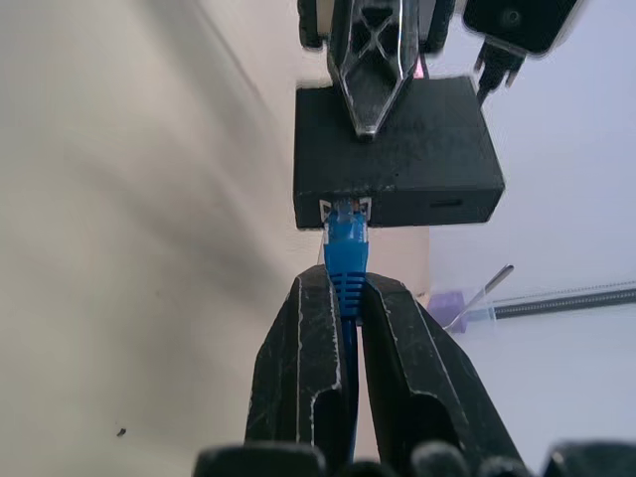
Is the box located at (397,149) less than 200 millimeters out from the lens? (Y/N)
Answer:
Y
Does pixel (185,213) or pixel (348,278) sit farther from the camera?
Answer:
pixel (185,213)
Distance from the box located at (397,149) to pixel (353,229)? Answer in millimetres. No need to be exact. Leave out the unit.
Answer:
28
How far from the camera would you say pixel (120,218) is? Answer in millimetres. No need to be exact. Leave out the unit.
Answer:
188
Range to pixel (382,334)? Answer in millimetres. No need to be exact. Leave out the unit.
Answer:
71
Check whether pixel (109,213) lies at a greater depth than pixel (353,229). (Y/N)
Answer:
Y
